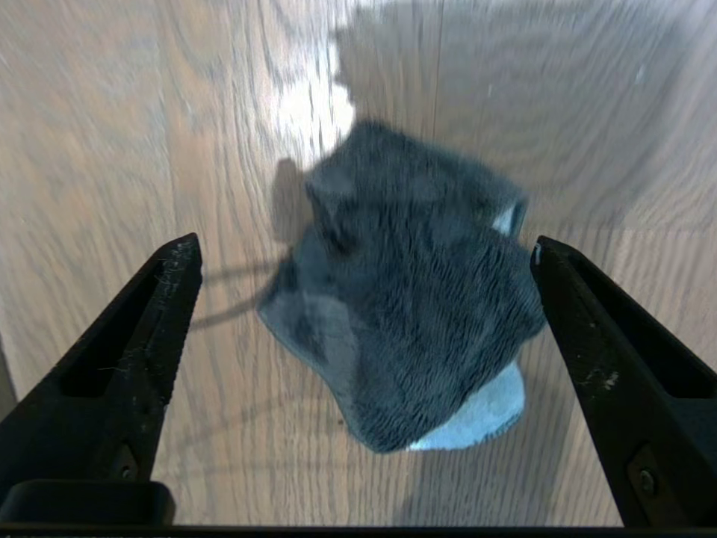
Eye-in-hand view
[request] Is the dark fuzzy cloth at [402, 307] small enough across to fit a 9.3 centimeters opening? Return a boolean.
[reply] false
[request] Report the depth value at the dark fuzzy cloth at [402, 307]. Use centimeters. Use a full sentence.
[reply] The distance between the lens and the dark fuzzy cloth at [402, 307] is 20.1 centimeters.
